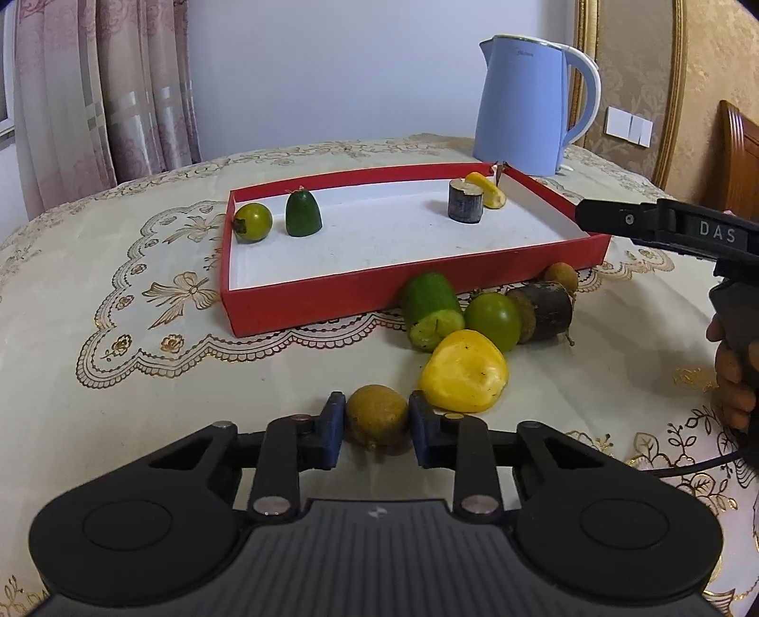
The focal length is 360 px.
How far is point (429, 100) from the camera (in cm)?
106.6
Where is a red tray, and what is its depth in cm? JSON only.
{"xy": [332, 301], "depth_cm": 21.0}
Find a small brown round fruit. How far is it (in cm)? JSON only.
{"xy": [377, 417], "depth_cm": 13.5}
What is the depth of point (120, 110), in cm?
60.8
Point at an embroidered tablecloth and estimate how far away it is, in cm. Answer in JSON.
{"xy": [142, 360], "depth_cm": 19.1}
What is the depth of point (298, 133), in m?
1.138
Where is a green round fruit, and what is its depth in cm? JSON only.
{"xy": [493, 319], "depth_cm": 18.9}
